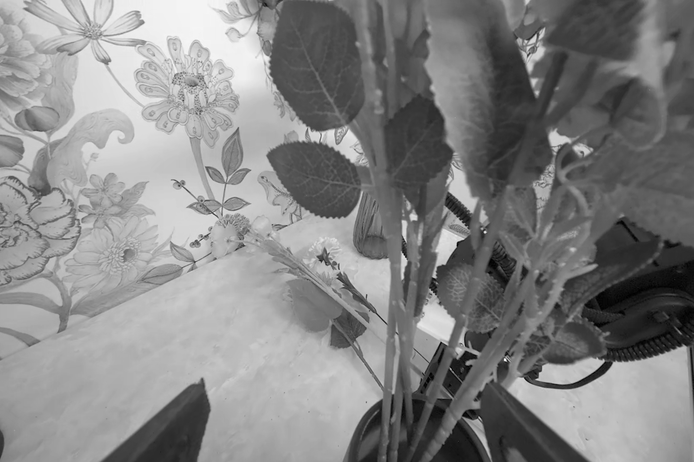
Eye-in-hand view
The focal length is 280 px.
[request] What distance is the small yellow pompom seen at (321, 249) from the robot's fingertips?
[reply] 446 mm
